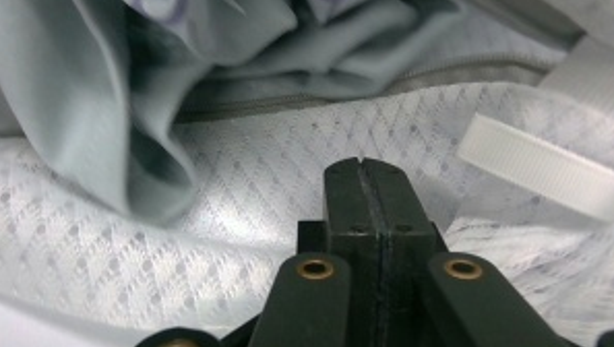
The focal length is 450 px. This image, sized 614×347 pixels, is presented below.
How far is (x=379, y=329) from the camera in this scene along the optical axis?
7.9 cm

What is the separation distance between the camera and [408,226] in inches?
3.14

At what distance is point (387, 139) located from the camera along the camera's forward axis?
0.416 feet

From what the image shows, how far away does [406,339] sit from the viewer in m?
0.079

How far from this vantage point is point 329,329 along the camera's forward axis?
0.189 feet

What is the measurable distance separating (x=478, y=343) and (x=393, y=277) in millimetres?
25

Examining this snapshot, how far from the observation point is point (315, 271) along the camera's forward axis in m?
0.072

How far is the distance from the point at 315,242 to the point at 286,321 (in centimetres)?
3.0

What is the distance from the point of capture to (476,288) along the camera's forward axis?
0.214ft

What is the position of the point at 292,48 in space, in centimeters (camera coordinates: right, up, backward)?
(-0.4, 3.3, -11.8)

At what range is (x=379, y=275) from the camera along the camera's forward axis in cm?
7.8

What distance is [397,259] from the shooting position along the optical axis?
7.8 centimetres

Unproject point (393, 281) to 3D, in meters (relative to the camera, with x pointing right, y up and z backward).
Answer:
(0.015, -0.019, -0.078)

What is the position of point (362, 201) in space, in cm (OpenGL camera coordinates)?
(1.1, -0.6, -8.9)
